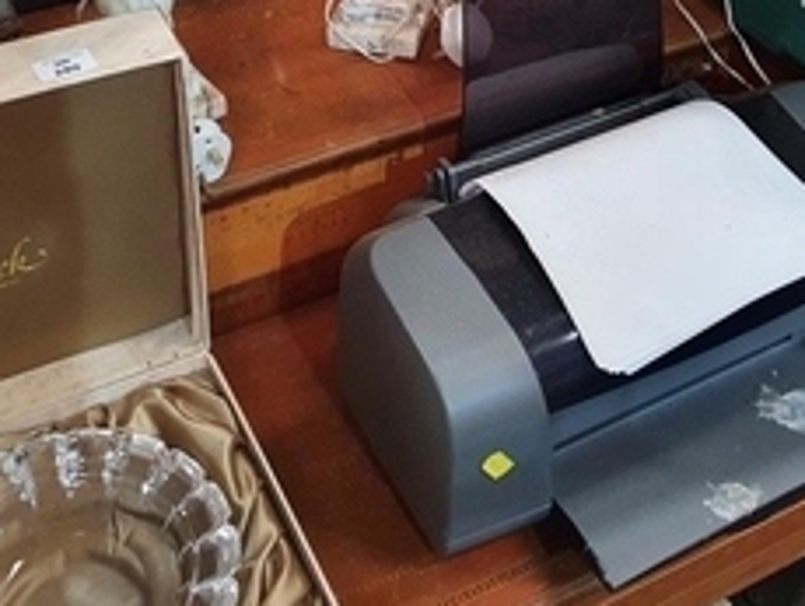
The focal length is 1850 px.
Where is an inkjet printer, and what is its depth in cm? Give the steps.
Location: (628, 281)
Opposite edges: (439, 548), (775, 85)
Size in the image = √((775 − 439)² + (548 − 85)²) = 572 px
Physical size ≈ 39.3 cm
Depth = focal length × physical size / size in the image = 1850 × 39.3 / 572 = 127.1 cm
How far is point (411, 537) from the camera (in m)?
1.270
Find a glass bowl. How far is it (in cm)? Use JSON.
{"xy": [64, 579], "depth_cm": 121.9}
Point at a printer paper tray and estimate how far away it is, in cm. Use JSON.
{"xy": [722, 453], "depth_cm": 129.6}
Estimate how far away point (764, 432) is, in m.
1.315
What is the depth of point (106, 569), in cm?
122.5
